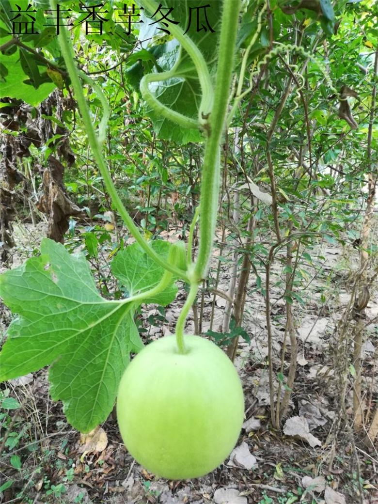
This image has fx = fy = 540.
Judging by the image, how wide do you think the round winter melon is (cm)? -> 14.8 cm.
Can you estimate how long the melon stem at 184,316 is (cm)? -> 8.6 cm.
Ignore everything else; how wide is the melon stem at 184,316 (cm)? -> 0.9 cm.
From this vantage point, how far off is the melon stem at 184,316 (cm)? -> 65.1 cm.
